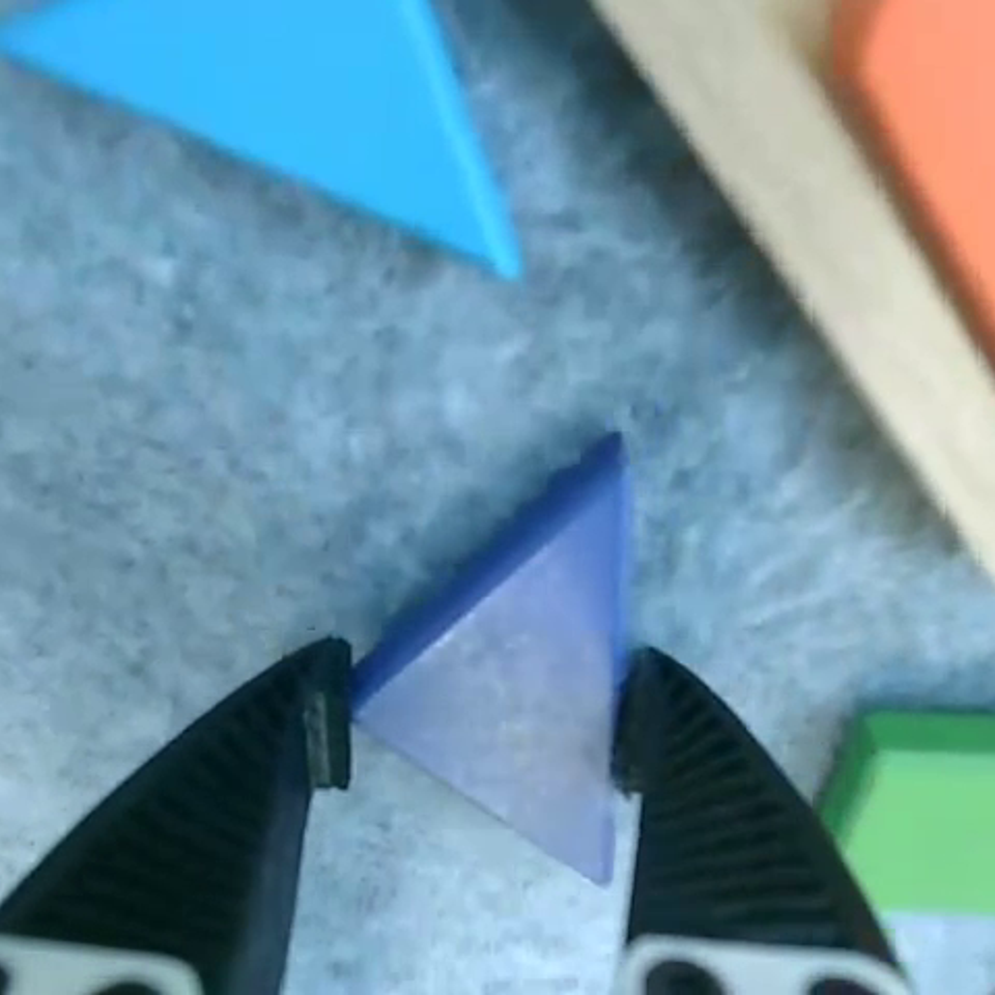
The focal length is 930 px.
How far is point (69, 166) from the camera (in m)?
0.087
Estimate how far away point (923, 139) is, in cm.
7.2
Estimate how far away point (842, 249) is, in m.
0.079
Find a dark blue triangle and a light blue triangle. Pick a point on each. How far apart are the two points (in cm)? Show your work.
Dark blue triangle: at (519, 664), depth ~ 10.5 cm
Light blue triangle: at (289, 92), depth ~ 7.4 cm
Gap in the image plane ~ 5.5 cm
Depth gap = 10.5 - 7.4 = 3.1 cm
Total distance = sqrt(gap in the image plane**2 + depth gap**2) = sqrt(5.5**2 + 3.1**2) = 6.3 cm
